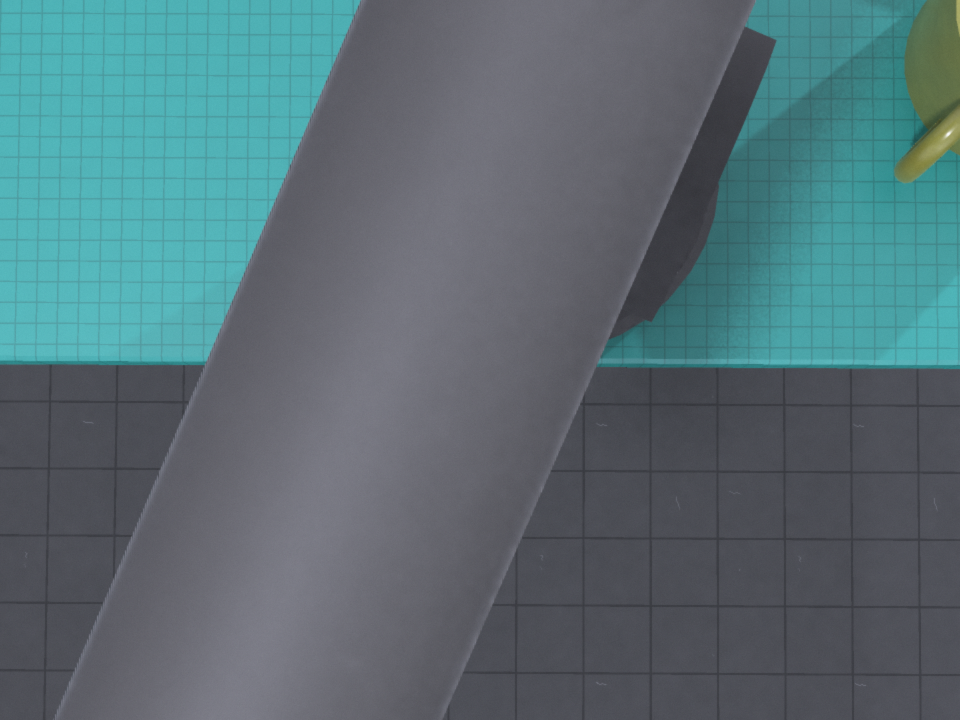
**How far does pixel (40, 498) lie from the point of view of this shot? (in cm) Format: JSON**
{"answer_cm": 187}

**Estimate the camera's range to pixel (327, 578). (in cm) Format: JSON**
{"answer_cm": 48}

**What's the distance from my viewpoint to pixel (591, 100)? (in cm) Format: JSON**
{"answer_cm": 47}

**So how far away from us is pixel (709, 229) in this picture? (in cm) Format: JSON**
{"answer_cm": 92}

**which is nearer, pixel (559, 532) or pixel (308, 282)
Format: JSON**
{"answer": "pixel (308, 282)"}

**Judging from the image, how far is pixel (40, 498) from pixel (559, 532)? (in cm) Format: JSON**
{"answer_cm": 44}

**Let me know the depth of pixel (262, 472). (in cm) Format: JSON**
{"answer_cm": 48}

